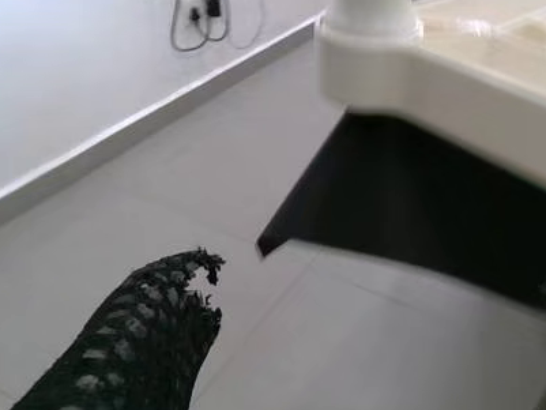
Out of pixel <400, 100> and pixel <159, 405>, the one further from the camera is pixel <400, 100>.
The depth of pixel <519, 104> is 8.9in.
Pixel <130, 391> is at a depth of 2.7in.
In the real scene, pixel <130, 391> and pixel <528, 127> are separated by 8.2in, point to point.
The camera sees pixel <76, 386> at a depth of 2.5in.
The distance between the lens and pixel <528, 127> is 8.9in.
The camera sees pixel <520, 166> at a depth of 9.3in.
